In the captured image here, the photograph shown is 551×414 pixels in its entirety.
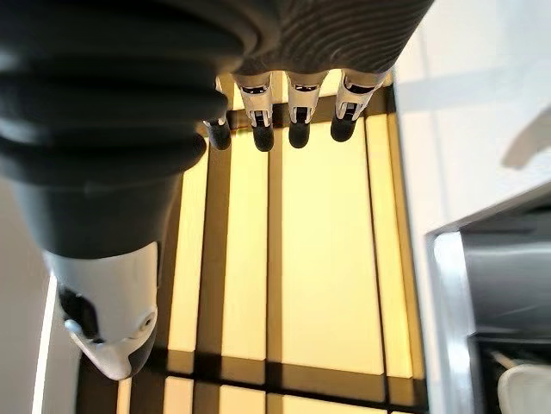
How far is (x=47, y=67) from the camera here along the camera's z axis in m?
0.05

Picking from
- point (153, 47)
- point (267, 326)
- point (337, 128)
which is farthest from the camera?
point (267, 326)

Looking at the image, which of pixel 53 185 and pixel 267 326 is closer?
pixel 53 185

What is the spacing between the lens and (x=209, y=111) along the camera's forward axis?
67mm

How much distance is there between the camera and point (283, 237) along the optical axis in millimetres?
643

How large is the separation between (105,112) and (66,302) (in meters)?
0.05

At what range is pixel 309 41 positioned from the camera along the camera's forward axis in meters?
0.08

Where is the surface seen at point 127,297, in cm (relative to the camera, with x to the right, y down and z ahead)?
(-3.7, 2.2, 7.6)

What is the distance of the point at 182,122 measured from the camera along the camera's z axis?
0.06 m

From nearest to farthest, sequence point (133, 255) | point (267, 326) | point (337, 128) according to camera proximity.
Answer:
point (133, 255)
point (337, 128)
point (267, 326)

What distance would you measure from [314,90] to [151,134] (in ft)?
0.31

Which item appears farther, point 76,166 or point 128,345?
point 128,345

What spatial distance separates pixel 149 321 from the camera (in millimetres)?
84

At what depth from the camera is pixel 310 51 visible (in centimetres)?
8.1

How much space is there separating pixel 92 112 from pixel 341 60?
72 millimetres

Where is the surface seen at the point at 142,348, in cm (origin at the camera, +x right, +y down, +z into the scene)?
(-3.8, 4.0, 8.6)

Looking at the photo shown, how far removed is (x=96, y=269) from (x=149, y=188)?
2.5cm

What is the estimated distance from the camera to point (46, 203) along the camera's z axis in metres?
0.06

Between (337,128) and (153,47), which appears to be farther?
(337,128)

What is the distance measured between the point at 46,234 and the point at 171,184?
0.03 metres

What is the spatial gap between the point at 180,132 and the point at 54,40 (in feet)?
0.09

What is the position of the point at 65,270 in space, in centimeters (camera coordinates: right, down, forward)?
(-4.8, 1.2, 6.7)

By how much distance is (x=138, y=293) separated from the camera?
0.252 ft
